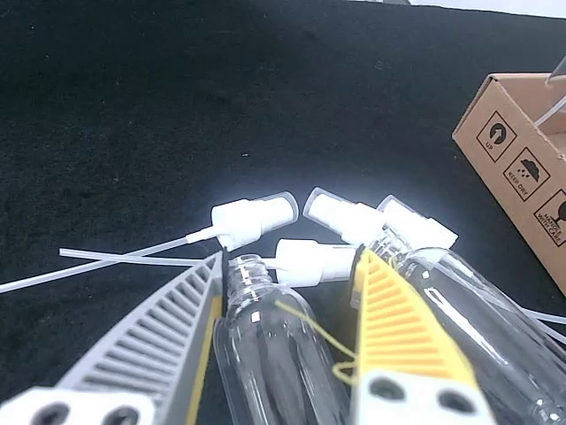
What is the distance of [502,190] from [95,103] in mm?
272

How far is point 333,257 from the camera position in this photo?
196mm

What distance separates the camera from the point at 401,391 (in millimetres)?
75

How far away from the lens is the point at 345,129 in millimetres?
298

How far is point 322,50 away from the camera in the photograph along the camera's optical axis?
363mm

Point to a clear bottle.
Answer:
(270, 354)

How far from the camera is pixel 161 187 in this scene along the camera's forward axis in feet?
0.78

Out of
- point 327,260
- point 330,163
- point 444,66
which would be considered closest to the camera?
point 327,260

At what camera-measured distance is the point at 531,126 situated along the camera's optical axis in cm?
22.5

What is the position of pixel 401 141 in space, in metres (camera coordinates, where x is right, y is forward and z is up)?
(0.094, 0.295, 0.048)

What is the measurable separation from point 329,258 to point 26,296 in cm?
14.6

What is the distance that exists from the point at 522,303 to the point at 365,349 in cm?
16.7

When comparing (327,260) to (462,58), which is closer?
(327,260)

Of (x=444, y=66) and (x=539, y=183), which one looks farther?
(x=444, y=66)

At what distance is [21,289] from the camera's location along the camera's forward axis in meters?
0.19

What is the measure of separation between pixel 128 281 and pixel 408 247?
139 millimetres

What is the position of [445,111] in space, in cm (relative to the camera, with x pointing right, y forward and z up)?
(13.8, 32.5, 7.7)

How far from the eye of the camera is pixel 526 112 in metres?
0.26
